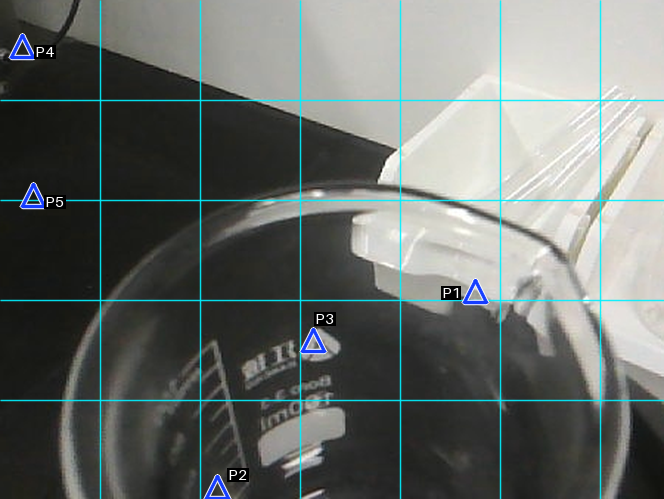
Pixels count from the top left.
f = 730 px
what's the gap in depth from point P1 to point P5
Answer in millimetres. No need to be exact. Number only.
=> 628
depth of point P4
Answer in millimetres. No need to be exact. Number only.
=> 881
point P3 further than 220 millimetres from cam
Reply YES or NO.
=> NO
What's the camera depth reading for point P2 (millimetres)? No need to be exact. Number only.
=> 112
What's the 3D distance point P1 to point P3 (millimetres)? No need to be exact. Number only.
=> 27
